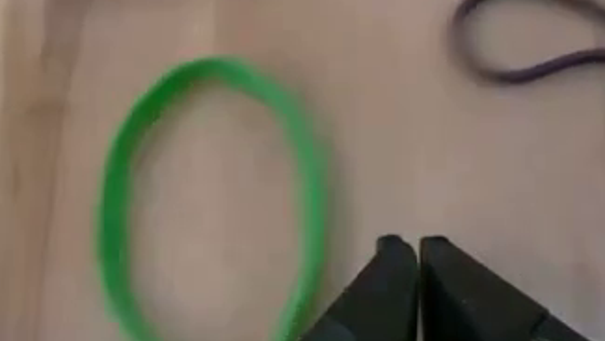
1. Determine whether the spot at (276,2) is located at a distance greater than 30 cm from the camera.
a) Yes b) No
b
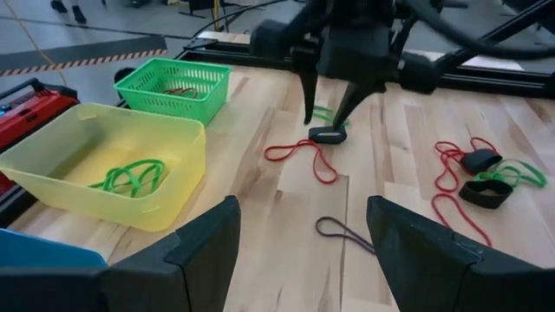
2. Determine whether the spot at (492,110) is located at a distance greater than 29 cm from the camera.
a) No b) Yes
b
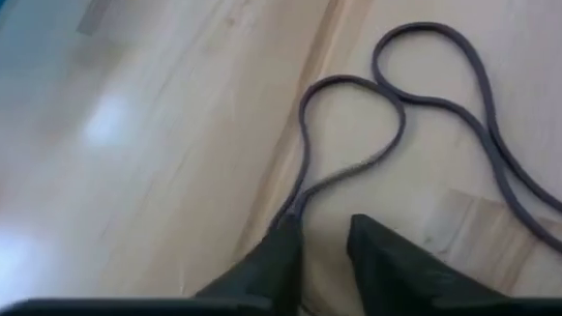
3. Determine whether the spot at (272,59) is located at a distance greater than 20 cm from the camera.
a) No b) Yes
a
